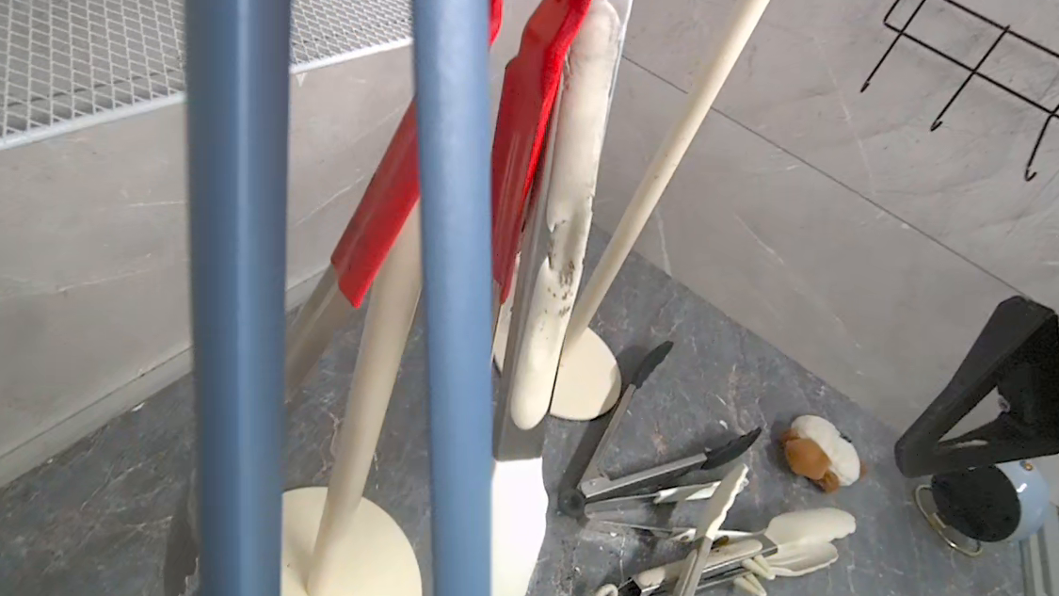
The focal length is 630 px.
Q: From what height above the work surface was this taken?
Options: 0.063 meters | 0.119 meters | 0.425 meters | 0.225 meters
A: 0.425 meters
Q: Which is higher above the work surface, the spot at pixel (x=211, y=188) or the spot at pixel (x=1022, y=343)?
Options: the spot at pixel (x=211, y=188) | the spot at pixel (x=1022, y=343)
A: the spot at pixel (x=211, y=188)
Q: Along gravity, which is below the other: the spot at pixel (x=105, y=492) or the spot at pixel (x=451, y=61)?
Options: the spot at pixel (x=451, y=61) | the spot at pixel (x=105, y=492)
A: the spot at pixel (x=105, y=492)
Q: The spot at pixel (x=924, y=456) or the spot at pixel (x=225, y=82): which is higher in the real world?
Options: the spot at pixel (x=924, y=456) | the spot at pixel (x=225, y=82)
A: the spot at pixel (x=225, y=82)
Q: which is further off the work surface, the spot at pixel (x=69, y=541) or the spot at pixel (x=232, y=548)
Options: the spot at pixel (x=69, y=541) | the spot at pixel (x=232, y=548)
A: the spot at pixel (x=232, y=548)
